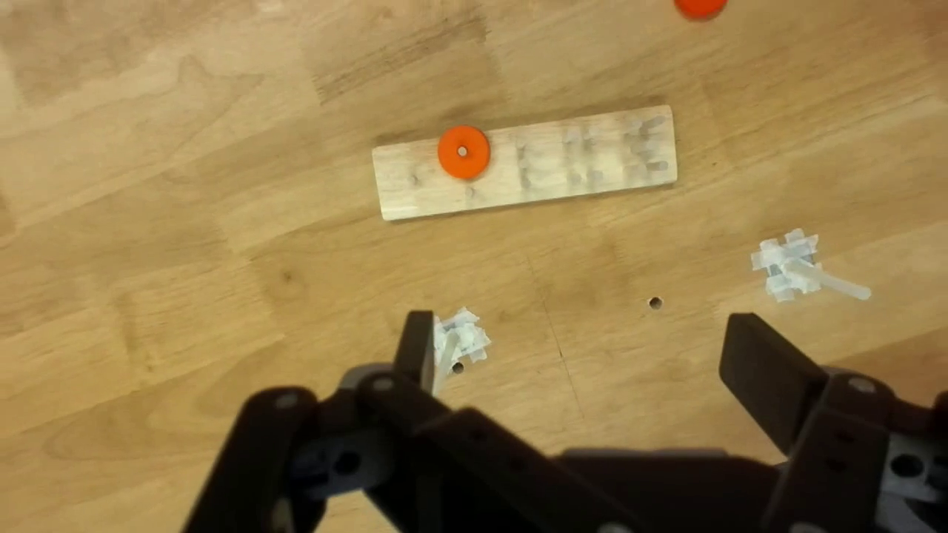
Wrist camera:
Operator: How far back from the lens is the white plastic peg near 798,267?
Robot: 0.400 metres
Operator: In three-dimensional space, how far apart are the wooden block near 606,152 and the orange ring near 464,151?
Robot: 0.102 metres
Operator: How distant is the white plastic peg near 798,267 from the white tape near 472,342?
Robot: 0.248 metres
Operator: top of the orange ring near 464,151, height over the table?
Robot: 0.017 metres
